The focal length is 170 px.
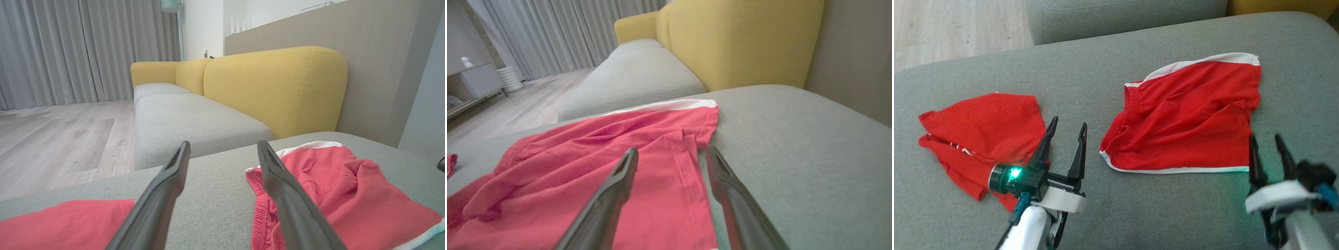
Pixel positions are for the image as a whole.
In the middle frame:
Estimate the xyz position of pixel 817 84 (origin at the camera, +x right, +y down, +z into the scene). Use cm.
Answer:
(48.3, -17.9, 54.7)

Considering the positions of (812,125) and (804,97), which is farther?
(804,97)

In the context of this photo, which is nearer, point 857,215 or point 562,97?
point 857,215

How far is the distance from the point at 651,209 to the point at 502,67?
3.51 m

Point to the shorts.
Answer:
(604,166)

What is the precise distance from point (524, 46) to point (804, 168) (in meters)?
4.05

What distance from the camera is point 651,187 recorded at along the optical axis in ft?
0.59

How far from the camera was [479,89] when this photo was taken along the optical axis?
1.90m

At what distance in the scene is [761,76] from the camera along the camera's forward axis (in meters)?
0.53

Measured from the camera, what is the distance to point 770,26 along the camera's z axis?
454 mm

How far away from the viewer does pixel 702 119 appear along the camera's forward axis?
10.94 inches

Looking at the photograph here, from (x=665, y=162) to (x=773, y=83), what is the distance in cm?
53.3

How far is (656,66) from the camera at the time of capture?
0.79 metres

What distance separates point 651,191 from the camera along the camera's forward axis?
0.18 metres

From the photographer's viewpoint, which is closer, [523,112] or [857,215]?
[857,215]

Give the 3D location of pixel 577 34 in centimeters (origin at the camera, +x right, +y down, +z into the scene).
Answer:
(-157.8, -178.7, 288.4)

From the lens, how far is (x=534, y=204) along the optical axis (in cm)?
17.4

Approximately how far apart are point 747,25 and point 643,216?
53.2cm
